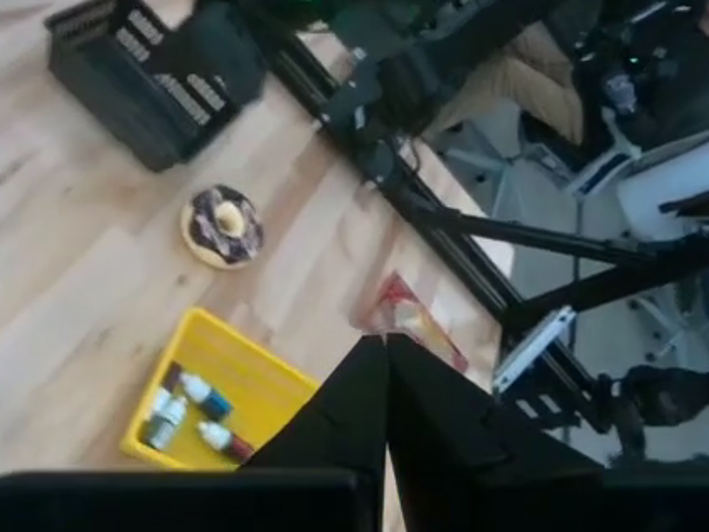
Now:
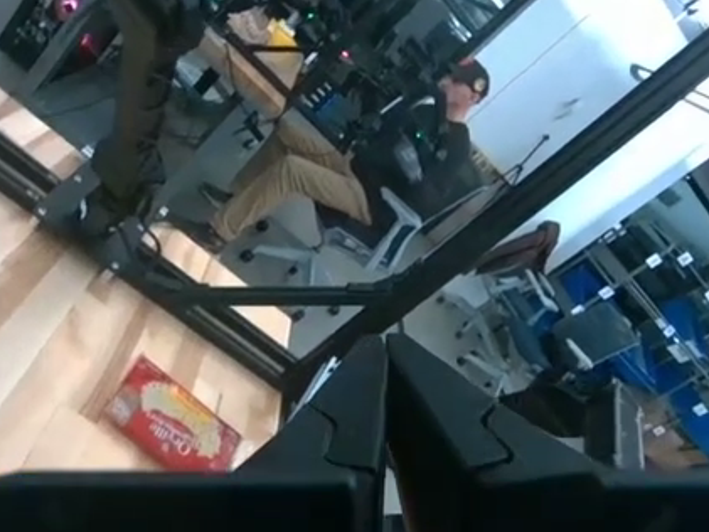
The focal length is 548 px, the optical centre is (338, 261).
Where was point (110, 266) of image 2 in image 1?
[374, 179]
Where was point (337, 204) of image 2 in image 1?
[549, 120]
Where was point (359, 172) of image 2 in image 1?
[581, 87]
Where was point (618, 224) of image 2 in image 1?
out of view
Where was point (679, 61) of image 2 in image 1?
out of view
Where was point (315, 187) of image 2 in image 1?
[529, 98]
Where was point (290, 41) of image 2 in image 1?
out of view
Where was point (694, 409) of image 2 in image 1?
out of view
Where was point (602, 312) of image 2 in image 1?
out of view
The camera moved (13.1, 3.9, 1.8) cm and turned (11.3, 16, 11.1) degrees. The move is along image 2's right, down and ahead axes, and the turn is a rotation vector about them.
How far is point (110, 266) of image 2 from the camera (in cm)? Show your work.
In image 1: (374, 179)
Lens distortion: small
With the camera's turn undone = (374, 179) rotated by (-11.3, -16, -11.1) degrees = (214, 297)
Shift in x = 214 - 110 = 104 px
Pixels from centre = 214 - 338 = -124 px
Depth = (focal length * move right - pixels from centre * move ahead) / shift = (548 * 13.1 - (-124) * 1.8) / 104 = (7178.8 - (-223.2)) / 104 = 7402 / 104 = 71.2 cm
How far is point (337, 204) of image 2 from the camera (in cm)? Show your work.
In image 1: (549, 120)
Lens distortion: small
With the camera's turn undone = (549, 120) rotated by (-11.3, -16, -11.1) degrees = (365, 216)
Shift in x = 365 - 337 = 28 px
Pixels from centre = 365 - 338 = 27 px
Depth = (focal length * move right - pixels from centre * move ahead) / shift = (548 * 13.1 - 27 * 1.8) / 28 = (7178.8 - 48.6) / 28 = 7130.2 / 28 = 254.7 cm
